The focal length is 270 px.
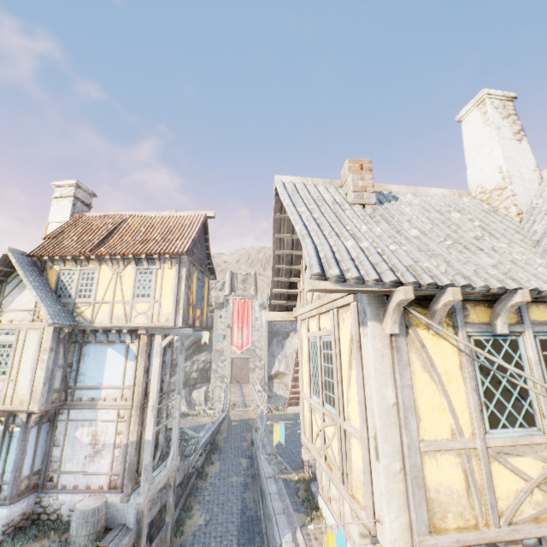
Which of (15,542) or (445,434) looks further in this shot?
(15,542)

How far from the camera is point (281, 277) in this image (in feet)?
24.1

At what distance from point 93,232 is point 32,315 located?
434 cm

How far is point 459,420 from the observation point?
3527 millimetres

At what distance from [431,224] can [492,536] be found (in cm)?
448

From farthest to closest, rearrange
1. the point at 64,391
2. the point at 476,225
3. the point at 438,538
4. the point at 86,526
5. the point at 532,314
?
the point at 64,391, the point at 86,526, the point at 476,225, the point at 532,314, the point at 438,538

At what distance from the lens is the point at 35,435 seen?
10.2 metres

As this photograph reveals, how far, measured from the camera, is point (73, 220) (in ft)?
45.8

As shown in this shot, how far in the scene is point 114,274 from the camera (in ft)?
37.9

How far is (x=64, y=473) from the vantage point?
33.7ft

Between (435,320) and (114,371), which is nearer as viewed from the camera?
(435,320)

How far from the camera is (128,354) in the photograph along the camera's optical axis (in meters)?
11.3

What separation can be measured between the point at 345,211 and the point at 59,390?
12.4m

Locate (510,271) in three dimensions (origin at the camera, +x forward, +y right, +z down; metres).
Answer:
(3.90, 3.39, -0.03)

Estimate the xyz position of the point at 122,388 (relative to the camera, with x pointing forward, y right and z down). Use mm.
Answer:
(10953, -6041, 4604)

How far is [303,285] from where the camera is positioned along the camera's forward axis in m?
6.84

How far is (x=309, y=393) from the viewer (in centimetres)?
620

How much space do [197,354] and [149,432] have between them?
36.4m

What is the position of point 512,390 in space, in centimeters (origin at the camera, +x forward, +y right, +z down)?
(376, 328, 160)

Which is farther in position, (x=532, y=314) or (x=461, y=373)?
(x=532, y=314)

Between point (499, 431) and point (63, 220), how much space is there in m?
18.1

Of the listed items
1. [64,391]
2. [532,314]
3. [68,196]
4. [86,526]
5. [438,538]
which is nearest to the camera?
[438,538]

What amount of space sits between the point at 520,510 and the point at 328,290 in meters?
3.62
